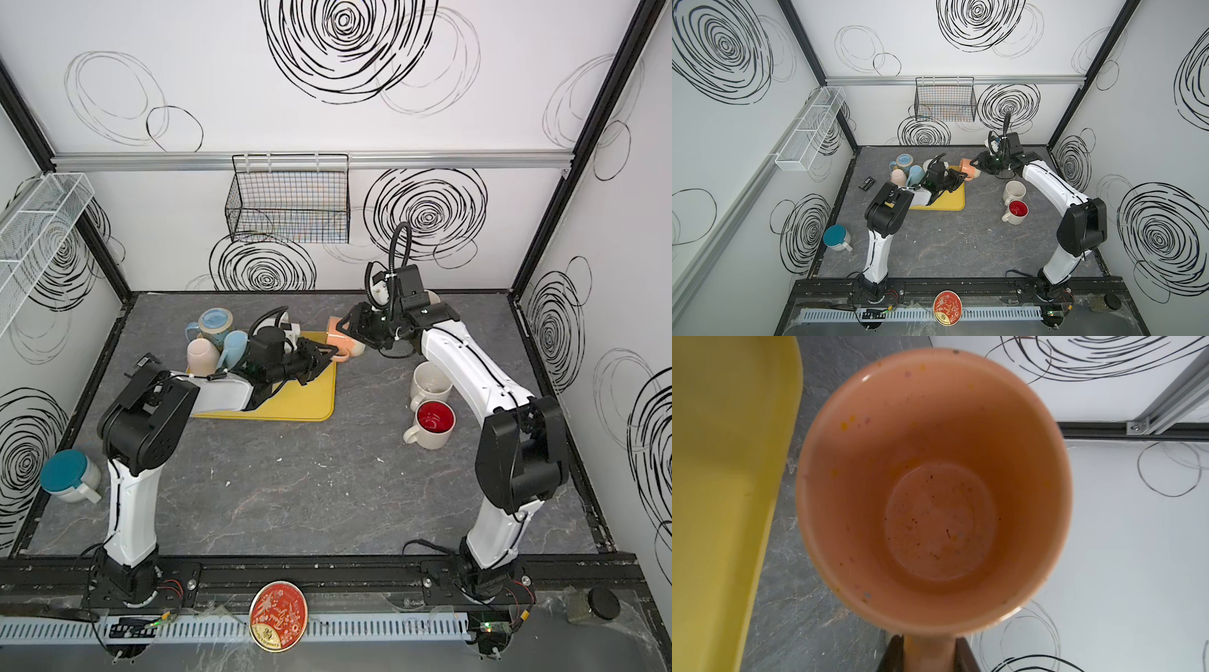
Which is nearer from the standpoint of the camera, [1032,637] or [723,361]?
[723,361]

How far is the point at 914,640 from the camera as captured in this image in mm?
79

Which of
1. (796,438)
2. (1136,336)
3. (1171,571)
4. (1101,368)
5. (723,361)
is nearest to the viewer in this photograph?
(723,361)

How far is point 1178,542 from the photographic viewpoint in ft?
1.832

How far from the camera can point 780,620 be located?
0.146 metres

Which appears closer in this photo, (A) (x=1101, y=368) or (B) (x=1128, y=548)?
(A) (x=1101, y=368)

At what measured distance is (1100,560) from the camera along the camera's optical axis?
58.7 centimetres

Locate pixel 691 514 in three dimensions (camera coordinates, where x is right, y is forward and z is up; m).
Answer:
(-0.101, 0.095, -0.004)

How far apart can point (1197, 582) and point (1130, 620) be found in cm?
14.8

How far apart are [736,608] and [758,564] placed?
20 millimetres

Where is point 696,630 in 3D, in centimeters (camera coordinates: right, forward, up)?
(-10.4, 10.1, -5.0)

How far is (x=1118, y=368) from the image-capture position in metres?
0.436

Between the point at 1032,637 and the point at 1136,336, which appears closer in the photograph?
the point at 1136,336

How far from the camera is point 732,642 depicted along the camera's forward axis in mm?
110

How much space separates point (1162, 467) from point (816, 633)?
29.00 inches

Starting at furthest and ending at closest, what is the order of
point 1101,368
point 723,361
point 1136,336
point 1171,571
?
point 1171,571 → point 1101,368 → point 1136,336 → point 723,361

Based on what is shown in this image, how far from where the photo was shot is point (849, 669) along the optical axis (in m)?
0.224

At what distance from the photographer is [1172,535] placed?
56.3cm

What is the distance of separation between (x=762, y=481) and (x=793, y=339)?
0.068 metres

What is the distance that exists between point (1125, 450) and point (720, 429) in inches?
29.00

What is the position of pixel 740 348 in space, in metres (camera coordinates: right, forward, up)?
(-0.090, 0.107, 0.065)

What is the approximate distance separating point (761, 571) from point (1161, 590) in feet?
2.360

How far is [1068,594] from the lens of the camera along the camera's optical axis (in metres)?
0.592
